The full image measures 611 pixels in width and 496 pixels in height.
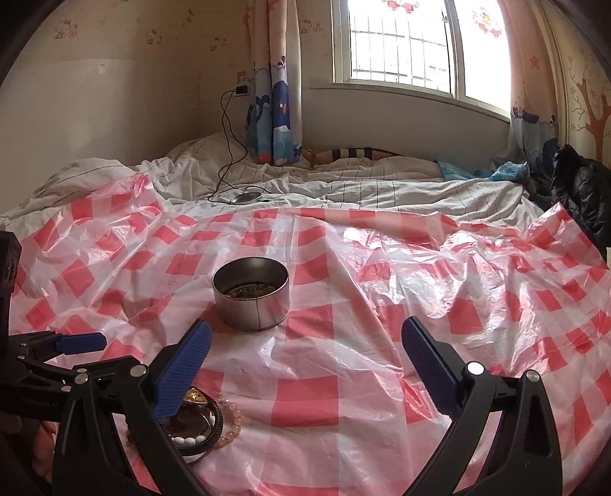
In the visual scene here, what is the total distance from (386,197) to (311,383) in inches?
24.21

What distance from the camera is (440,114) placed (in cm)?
86.0

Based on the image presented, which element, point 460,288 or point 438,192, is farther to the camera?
point 438,192

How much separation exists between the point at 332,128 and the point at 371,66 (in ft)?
1.71

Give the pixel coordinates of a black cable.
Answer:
[233, 150]

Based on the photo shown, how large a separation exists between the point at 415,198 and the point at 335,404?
0.64m

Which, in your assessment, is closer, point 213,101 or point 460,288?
point 460,288

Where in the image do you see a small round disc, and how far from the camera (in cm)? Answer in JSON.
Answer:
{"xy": [246, 198], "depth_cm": 70.4}

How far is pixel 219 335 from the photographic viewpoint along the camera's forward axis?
252mm

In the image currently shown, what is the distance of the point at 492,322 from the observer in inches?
9.03

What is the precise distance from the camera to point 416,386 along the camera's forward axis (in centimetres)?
18.9

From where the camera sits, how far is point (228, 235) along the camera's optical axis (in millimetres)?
464

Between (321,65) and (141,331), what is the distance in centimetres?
122.6

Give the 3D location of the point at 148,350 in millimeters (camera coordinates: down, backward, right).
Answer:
(115, -221, -193)

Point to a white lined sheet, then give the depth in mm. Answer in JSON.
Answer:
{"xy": [344, 191], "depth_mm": 732}

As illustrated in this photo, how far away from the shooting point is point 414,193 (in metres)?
0.66

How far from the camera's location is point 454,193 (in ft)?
2.14

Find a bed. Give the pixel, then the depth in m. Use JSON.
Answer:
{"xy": [401, 198], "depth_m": 0.656}

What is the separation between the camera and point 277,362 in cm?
22.0

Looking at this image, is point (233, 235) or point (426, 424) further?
point (233, 235)

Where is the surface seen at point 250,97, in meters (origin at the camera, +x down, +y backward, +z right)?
(-0.794, -0.958, -0.282)
